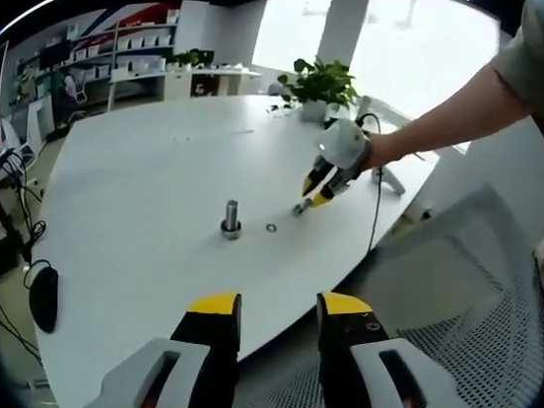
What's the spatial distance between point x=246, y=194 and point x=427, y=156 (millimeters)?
1475 mm
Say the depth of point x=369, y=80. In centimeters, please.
243.9 cm
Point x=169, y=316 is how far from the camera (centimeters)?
22.1 cm
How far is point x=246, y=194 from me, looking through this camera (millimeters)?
448 mm
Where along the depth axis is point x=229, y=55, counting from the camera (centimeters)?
428.0 cm
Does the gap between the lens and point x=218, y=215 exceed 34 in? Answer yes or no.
no
